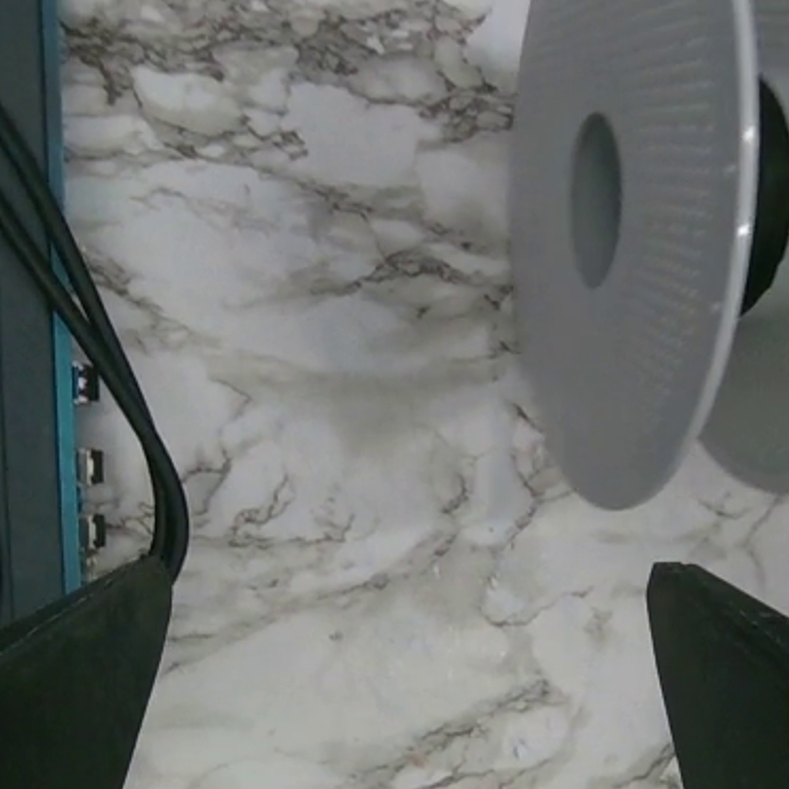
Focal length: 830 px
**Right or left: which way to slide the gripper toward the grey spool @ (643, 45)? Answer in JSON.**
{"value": "right"}

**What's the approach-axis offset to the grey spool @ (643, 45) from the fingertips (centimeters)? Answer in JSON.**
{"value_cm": 13.5}

